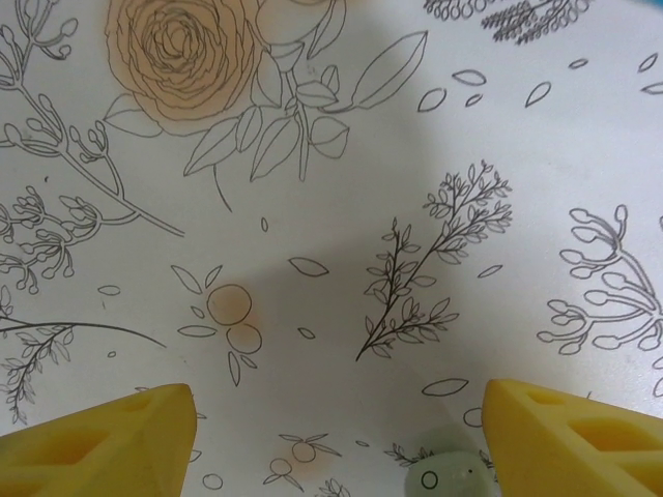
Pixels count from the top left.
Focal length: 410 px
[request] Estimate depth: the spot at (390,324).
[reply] 99 mm
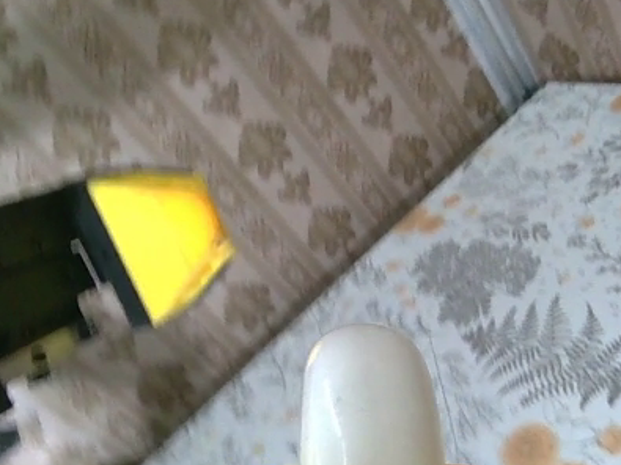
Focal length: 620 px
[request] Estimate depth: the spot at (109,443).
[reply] 753 mm
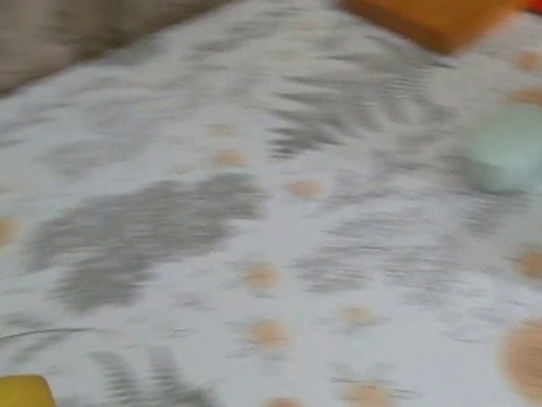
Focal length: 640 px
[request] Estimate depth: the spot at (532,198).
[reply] 326 mm
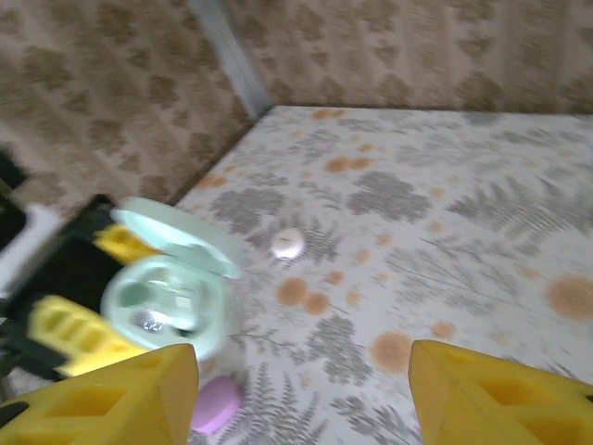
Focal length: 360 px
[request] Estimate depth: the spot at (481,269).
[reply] 379 mm
